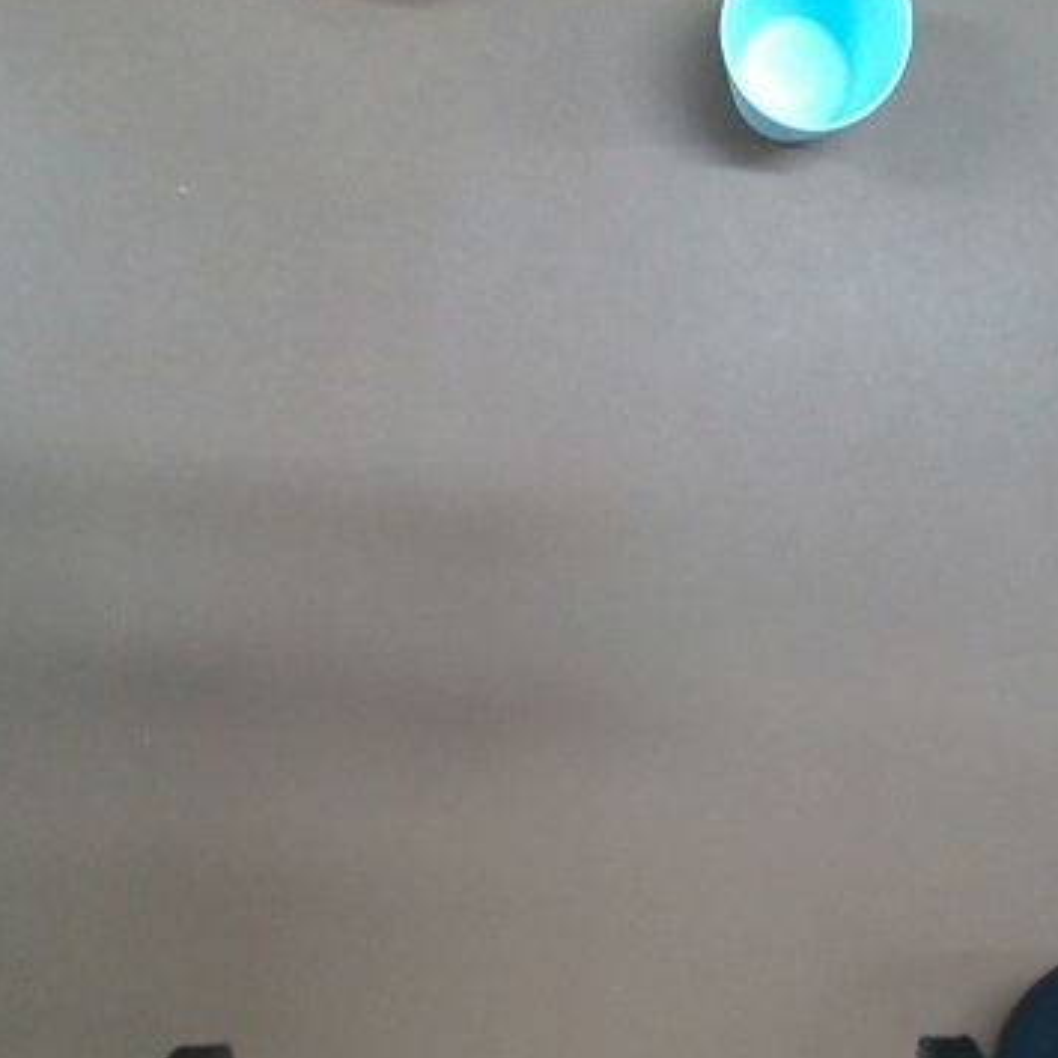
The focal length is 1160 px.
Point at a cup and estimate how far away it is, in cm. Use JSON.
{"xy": [815, 16], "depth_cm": 52.3}
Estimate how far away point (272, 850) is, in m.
0.619
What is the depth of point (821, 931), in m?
0.631
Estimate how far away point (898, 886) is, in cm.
62.5
